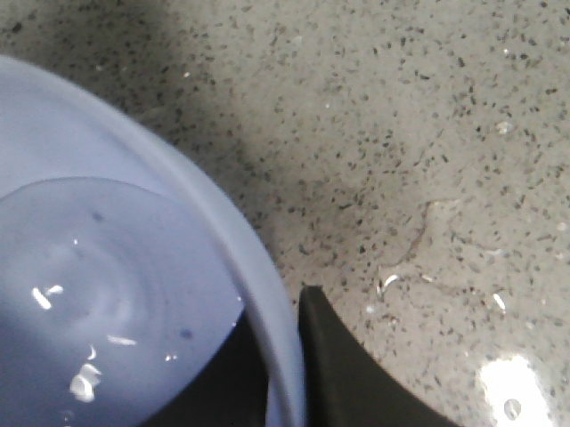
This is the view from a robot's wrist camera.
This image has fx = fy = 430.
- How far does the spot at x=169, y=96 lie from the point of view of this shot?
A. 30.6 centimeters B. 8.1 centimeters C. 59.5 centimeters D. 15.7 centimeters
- D
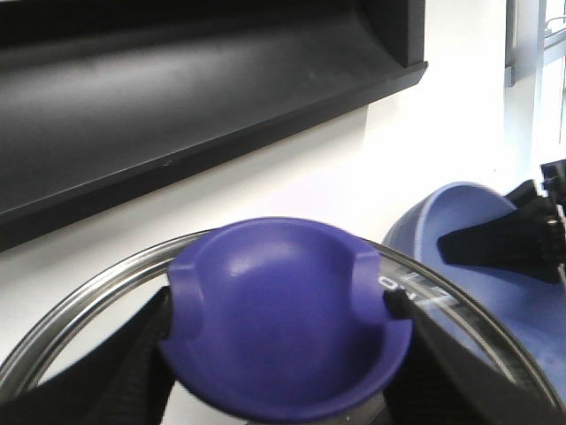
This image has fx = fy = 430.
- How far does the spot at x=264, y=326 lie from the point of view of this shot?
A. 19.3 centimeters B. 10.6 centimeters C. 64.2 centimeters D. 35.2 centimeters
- B
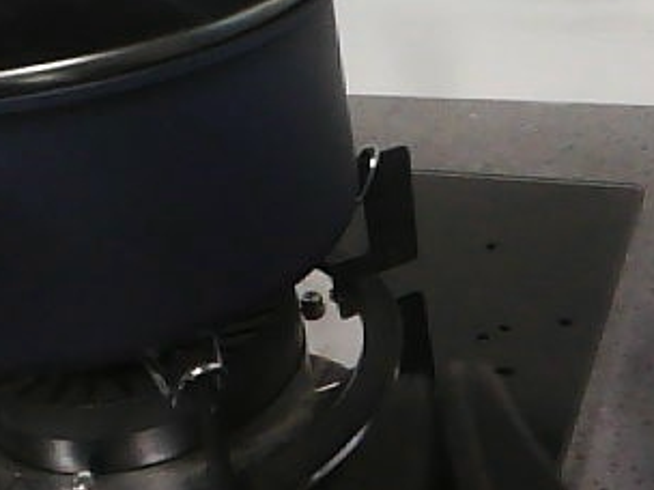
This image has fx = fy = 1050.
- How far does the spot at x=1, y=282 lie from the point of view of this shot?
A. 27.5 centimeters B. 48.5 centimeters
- A
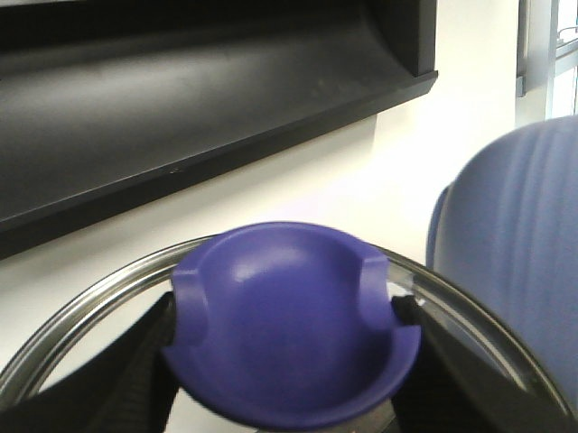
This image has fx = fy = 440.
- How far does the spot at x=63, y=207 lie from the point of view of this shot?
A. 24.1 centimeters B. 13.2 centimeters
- A
